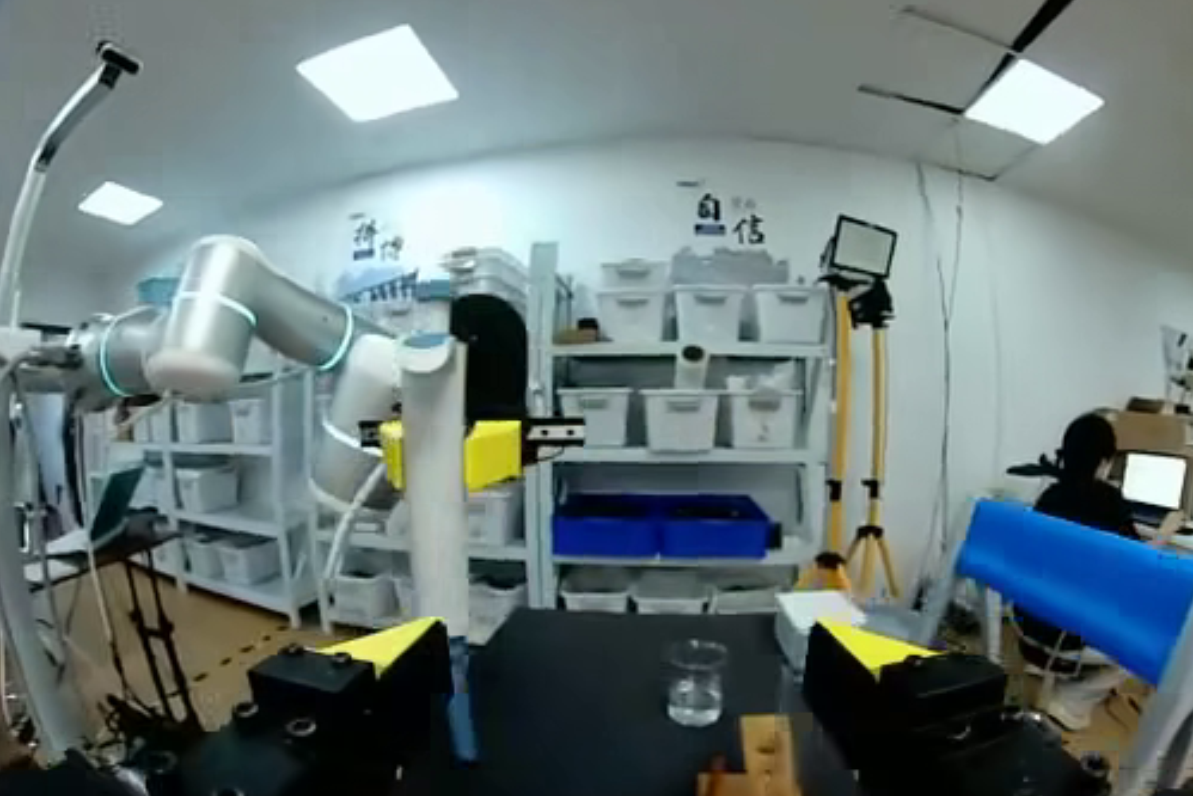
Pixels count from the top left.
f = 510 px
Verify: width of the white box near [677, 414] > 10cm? yes
